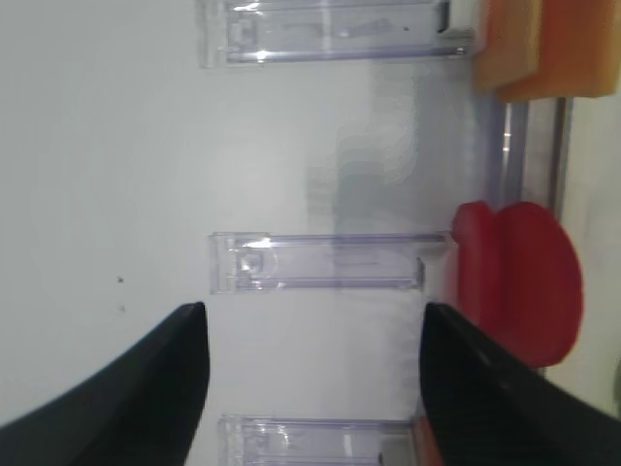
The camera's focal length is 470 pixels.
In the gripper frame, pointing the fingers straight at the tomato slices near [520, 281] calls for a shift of 92 mm to the right and 35 mm down.
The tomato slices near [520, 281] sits 127 mm from the gripper's fingertips.
